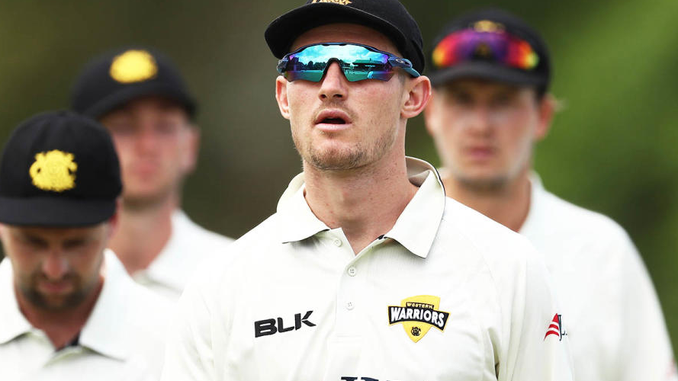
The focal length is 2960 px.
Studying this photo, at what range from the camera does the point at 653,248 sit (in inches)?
1027

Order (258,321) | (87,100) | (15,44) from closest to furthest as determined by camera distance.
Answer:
1. (258,321)
2. (87,100)
3. (15,44)

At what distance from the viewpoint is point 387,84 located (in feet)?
34.3

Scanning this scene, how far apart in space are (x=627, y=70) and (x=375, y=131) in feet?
51.8

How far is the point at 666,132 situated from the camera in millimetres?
25918

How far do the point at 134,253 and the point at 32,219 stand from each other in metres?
4.95

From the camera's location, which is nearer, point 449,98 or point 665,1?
point 449,98

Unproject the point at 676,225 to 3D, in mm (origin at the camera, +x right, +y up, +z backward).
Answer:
(2946, -309, -25808)

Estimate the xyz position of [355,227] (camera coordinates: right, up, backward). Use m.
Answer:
(0.06, -0.13, -10.59)

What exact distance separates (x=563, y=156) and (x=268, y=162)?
941 centimetres

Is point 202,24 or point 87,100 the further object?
point 202,24

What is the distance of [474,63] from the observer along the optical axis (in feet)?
54.1

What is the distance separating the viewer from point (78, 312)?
43.9 feet

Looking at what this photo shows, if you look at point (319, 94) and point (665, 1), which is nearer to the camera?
point (319, 94)

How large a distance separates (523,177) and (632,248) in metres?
1.01

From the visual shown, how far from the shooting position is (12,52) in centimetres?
3454

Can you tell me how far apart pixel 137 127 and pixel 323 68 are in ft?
28.8

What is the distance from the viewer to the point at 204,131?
35.3 meters

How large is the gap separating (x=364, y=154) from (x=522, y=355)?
891 mm

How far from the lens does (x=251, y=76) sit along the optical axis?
1389 inches

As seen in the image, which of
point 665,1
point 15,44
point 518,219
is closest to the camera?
point 518,219

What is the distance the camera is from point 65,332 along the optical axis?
13252 millimetres

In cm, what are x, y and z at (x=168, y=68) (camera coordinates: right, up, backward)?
(-114, 81, -1980)
